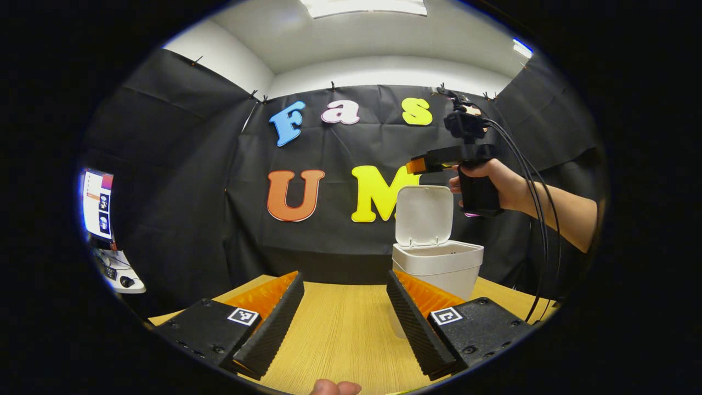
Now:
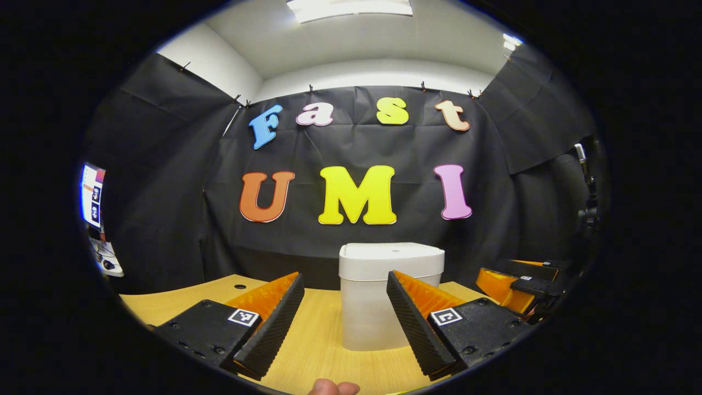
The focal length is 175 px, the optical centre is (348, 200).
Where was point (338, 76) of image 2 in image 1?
[354, 72]
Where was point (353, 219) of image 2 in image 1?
[385, 217]
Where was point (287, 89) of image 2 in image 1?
[304, 85]
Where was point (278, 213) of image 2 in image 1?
[310, 212]
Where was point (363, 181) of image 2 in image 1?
[394, 180]
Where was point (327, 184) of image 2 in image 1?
[359, 183]
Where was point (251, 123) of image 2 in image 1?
[272, 119]
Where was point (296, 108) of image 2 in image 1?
[319, 105]
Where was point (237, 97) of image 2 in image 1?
[253, 93]
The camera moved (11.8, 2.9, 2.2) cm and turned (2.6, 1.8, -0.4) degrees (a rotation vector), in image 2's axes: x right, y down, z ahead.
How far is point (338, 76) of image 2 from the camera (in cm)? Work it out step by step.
Match in image 1: (354, 72)
Lens distortion: too large to triangulate
Depth by eye ≈ 122.8 cm
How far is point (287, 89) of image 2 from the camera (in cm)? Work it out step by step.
Match in image 1: (304, 85)
Lens distortion: too large to triangulate
Depth by eye ≈ 128.9 cm
